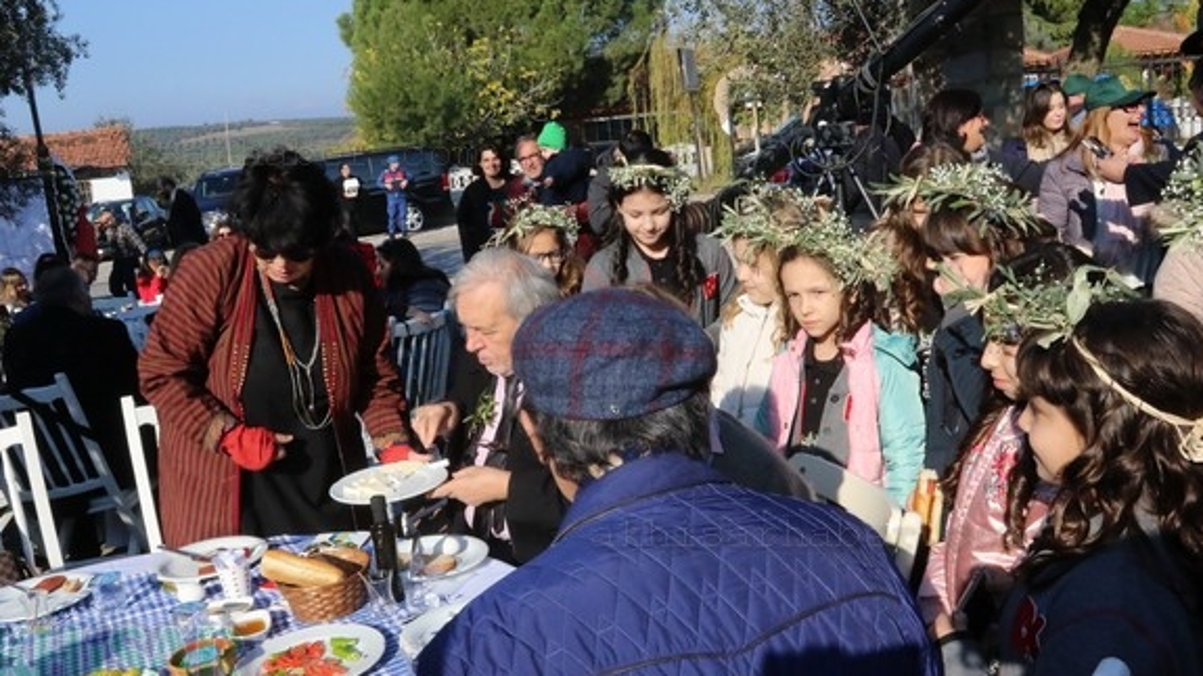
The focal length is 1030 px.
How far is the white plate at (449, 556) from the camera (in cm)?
276.2
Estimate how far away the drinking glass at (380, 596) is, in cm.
251.4
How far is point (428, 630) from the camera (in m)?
2.293
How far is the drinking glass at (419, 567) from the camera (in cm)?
261.1
